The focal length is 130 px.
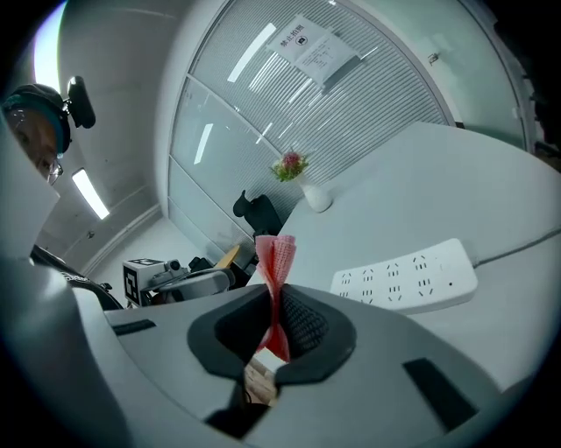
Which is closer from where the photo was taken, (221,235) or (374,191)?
(374,191)

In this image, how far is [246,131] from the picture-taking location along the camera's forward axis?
37.68 inches

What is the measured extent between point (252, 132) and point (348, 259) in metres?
1.107

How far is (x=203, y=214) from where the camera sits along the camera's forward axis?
2.026 metres

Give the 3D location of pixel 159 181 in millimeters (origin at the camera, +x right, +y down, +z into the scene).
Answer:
(-2338, -792, 2056)

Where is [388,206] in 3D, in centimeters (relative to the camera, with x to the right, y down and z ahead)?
(30.0, -3.8, 29.3)

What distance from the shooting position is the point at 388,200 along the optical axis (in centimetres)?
30.7

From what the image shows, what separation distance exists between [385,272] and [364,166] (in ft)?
2.106

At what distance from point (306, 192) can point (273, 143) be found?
59.8cm

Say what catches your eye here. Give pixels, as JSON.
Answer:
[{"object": "folded pink cloth", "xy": [276, 279]}, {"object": "white power strip", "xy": [405, 277]}]

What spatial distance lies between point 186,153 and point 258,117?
113.6cm

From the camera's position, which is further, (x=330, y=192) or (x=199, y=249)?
(x=199, y=249)

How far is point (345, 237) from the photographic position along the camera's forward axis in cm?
35.6

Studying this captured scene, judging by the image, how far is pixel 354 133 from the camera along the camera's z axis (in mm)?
669

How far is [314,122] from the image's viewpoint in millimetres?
735

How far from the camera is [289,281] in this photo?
1.322 feet

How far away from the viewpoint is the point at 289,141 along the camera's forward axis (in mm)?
878
